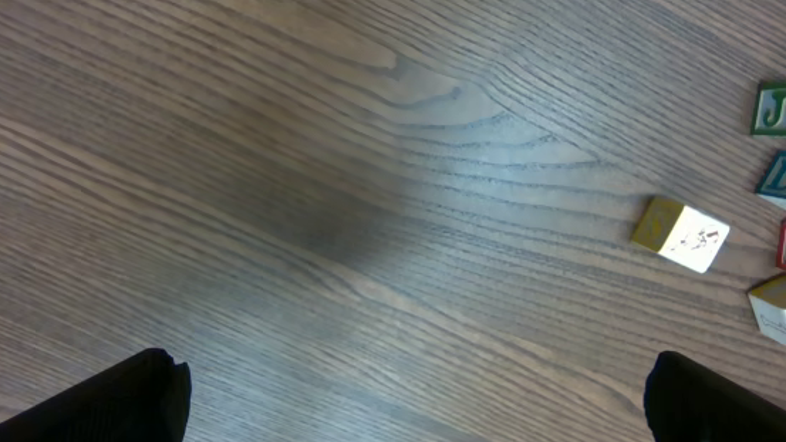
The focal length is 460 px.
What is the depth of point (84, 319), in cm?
27.1
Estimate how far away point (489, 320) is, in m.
0.287
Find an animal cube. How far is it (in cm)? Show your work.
Pixel: (678, 232)
Edge pixels: (669, 257), (692, 210)
Span in pixels = sqrt((692 - 669)^2 + (257 - 210)^2) = 52 px
Actual span ≈ 2.8 cm
Depth = focal length * actual span / span in pixels = 460 * 2.8 / 52 = 24.8 cm
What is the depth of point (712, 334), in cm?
29.7
